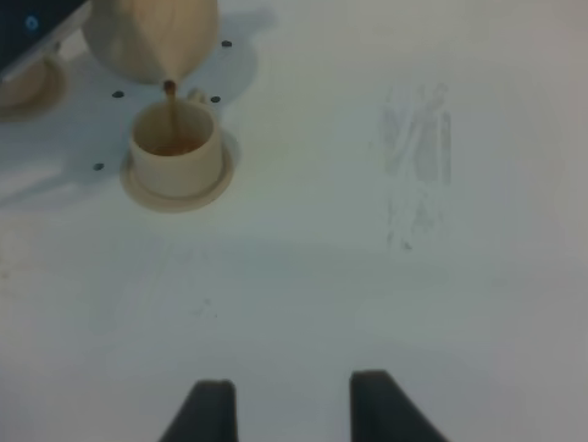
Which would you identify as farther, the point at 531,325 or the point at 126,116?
the point at 126,116

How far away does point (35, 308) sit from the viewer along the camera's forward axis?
1.364ft

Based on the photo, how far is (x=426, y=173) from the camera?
0.484 meters

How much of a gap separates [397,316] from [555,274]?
0.098 meters

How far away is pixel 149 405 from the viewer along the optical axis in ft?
1.242

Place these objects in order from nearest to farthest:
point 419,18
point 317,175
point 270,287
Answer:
1. point 270,287
2. point 317,175
3. point 419,18

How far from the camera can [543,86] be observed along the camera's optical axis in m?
0.538

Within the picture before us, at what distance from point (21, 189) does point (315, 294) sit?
8.11 inches

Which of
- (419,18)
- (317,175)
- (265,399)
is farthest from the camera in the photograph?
(419,18)

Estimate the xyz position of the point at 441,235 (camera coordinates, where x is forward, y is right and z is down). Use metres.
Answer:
(0.452, 0.089, 0.009)

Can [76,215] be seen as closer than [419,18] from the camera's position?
Yes

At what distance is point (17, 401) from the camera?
11.0cm

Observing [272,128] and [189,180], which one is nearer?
[189,180]

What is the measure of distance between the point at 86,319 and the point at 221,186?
121mm

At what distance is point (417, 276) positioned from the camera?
1.419ft

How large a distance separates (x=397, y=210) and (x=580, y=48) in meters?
0.216

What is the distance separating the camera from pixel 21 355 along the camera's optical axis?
0.396 meters

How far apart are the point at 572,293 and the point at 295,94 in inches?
9.03

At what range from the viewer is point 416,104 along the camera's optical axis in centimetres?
52.6

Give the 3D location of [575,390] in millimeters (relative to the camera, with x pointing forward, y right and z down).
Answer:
(112, 42, 25)

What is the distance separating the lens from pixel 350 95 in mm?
531

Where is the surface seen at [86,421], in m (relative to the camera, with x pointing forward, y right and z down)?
(0.373, -0.107, 0.103)

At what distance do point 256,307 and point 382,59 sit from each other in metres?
0.237
